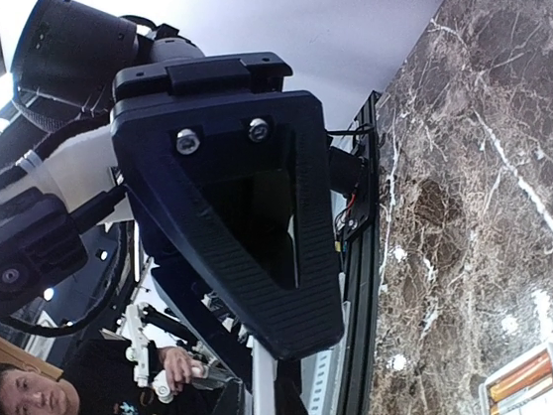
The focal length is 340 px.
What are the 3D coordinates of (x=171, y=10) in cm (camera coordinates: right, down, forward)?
(-19.2, -37.2, 54.6)

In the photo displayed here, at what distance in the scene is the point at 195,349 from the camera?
0.998 metres

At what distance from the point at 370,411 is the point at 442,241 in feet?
0.542

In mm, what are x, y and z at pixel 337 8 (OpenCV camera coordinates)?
(104, -331, 496)

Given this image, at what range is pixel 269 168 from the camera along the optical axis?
0.109m

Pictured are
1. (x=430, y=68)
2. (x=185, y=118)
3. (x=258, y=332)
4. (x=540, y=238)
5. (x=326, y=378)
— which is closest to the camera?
(x=258, y=332)

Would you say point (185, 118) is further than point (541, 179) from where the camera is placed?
No

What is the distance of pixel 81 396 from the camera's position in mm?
761

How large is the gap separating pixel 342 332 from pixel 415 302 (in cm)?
23.7

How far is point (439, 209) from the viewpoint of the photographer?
0.966 feet

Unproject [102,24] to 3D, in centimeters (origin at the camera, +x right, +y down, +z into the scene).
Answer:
(-8.9, -9.6, 14.3)

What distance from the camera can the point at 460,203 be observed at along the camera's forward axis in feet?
0.873

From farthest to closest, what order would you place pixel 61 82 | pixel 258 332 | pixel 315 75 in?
pixel 315 75 > pixel 61 82 > pixel 258 332

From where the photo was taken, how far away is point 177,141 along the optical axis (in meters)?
0.092

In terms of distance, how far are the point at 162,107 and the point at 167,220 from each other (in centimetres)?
3.5

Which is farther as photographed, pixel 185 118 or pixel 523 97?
pixel 523 97

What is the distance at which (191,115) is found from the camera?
9.2 centimetres

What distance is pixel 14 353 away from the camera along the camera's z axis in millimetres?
1801

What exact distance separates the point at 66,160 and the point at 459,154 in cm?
31.0

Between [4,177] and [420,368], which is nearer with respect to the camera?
[4,177]

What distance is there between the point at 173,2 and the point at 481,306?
649 mm

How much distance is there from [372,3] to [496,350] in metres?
0.518

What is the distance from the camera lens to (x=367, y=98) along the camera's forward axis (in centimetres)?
63.4
